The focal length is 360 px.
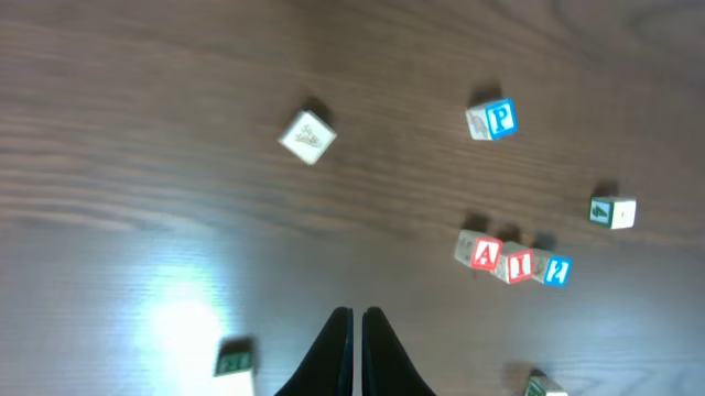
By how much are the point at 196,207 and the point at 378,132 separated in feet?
0.549

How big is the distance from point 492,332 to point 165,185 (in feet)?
1.187

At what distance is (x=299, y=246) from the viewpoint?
0.320m

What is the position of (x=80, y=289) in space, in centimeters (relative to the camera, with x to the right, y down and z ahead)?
(-21.6, 7.2, 27.8)

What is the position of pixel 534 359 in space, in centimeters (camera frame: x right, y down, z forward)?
(21.3, 19.1, 42.1)

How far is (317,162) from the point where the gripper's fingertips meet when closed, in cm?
22.8

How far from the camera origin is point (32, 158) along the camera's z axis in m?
0.256

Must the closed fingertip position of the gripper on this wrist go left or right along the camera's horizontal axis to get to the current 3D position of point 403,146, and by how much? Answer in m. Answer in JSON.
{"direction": "right", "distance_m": 0.046}

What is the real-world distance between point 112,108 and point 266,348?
23.6 centimetres

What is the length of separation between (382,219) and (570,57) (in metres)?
0.256

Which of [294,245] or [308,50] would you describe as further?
[294,245]

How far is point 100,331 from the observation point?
28.7 centimetres

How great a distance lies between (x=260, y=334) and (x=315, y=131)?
0.190m

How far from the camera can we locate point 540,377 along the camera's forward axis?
0.424 m

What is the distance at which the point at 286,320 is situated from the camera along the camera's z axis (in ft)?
1.080

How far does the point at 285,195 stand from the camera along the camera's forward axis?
30.9cm

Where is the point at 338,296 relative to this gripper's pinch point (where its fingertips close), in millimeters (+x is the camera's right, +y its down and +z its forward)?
(-15, 59, 244)

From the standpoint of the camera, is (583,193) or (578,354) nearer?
(583,193)

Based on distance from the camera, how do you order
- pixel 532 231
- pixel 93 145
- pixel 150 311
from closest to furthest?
pixel 93 145 < pixel 150 311 < pixel 532 231

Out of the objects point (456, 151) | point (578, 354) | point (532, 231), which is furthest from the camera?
point (578, 354)

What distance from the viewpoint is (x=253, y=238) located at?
0.308 m

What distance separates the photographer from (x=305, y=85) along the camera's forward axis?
29.9 centimetres

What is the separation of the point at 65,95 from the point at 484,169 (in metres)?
0.357

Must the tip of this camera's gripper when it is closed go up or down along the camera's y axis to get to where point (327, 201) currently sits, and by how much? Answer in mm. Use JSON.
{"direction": "up", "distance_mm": 31}

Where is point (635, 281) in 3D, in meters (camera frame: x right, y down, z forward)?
(0.351, 0.104, 0.444)

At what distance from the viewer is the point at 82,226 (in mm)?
271

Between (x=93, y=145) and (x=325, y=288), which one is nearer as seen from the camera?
(x=93, y=145)
